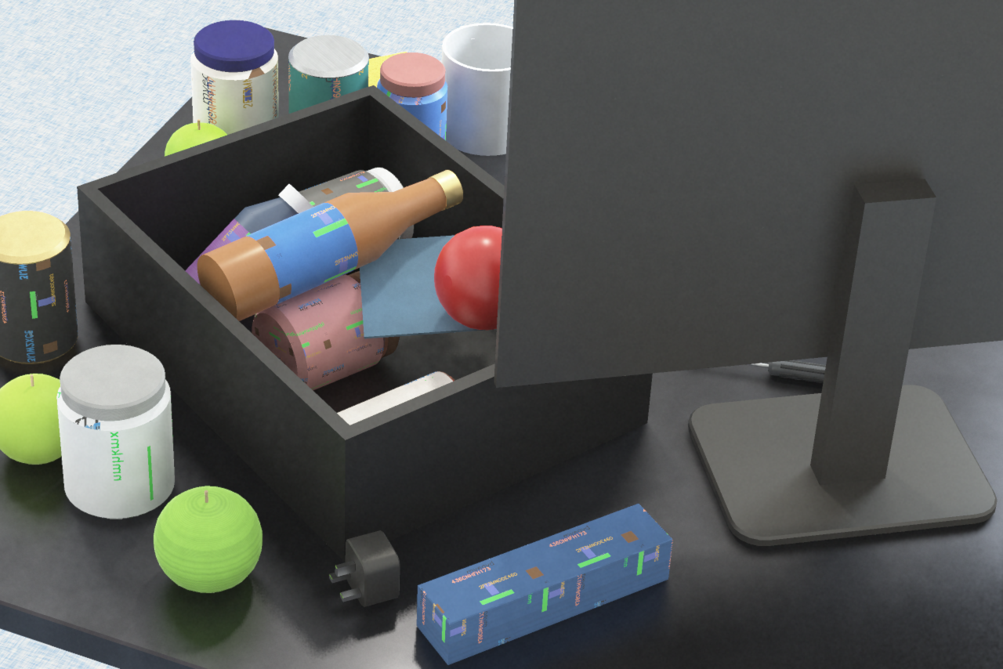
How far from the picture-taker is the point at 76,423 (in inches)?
71.60

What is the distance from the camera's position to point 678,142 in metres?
1.732

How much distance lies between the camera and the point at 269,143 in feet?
6.940

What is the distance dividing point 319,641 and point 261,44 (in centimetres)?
67.7

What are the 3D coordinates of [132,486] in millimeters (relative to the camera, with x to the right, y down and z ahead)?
(-281, 116, 1851)

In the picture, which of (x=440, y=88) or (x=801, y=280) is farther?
(x=440, y=88)

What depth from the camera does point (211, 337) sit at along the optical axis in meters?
1.906

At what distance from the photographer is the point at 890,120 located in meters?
1.758

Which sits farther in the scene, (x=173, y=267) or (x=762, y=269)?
(x=173, y=267)

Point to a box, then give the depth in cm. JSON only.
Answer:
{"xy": [543, 583], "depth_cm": 177.6}

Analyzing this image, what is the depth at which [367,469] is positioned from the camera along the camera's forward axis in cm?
180.8

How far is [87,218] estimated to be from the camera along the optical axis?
2029 millimetres

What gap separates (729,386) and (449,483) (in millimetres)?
293

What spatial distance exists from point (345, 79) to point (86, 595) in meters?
0.614

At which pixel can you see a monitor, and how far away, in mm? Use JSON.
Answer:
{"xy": [765, 233], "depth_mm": 1798}

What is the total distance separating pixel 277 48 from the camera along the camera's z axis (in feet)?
8.043

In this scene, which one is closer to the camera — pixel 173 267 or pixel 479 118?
pixel 173 267

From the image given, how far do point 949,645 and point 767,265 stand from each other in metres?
0.312

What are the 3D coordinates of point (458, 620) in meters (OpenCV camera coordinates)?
(-0.031, 0.206, 1.741)
